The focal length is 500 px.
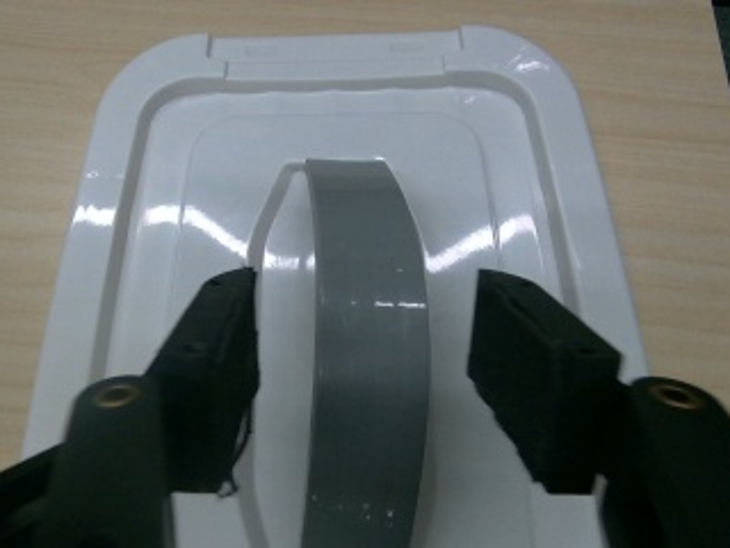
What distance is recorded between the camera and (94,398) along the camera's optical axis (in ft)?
0.206

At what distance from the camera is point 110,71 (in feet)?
0.618

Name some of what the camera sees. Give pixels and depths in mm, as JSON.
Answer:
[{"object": "white lid", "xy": [124, 229], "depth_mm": 156}]

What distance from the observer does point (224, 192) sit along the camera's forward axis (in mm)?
164

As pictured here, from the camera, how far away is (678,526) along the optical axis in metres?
0.053

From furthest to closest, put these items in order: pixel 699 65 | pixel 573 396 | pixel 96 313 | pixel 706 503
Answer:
pixel 699 65 > pixel 96 313 > pixel 573 396 > pixel 706 503

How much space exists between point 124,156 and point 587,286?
6.10 inches

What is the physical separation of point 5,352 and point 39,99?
0.330 feet

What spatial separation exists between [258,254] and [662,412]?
4.65 inches

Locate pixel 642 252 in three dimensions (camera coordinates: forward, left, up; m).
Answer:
(0.167, -0.089, 0.007)

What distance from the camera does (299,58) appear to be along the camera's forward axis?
0.182 meters

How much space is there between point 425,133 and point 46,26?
0.165 meters

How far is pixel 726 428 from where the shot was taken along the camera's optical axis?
0.213ft

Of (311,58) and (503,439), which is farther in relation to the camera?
(311,58)

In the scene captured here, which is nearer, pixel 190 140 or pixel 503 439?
pixel 503 439

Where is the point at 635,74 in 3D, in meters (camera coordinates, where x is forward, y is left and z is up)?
(0.194, -0.101, 0.075)

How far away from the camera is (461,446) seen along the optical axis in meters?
0.145

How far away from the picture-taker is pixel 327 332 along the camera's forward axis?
0.106 m
